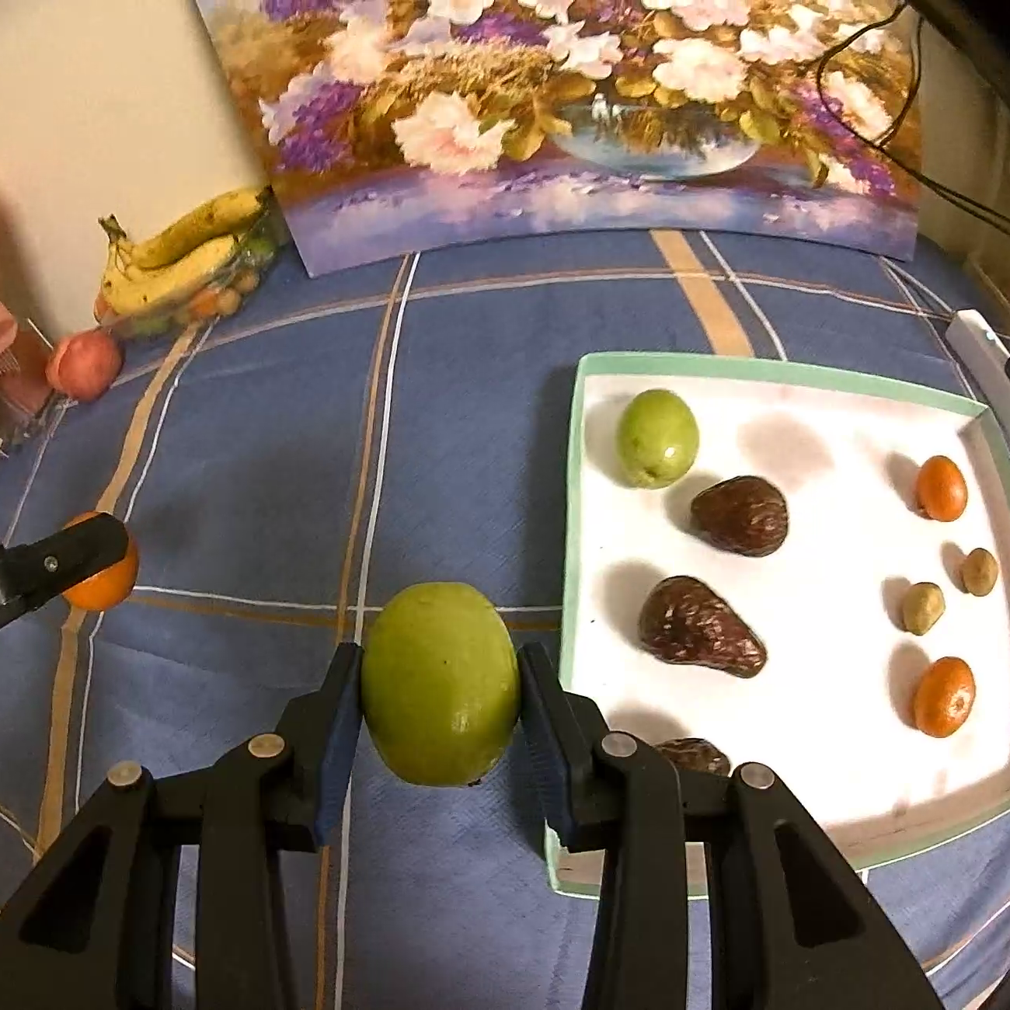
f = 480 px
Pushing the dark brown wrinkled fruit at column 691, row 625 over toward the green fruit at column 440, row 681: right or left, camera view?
left
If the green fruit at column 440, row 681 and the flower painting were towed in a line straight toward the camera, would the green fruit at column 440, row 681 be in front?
yes
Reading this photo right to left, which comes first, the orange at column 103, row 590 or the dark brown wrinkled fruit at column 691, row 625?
the dark brown wrinkled fruit
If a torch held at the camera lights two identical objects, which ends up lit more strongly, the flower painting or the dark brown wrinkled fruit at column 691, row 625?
the dark brown wrinkled fruit
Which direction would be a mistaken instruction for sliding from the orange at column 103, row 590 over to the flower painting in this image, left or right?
left
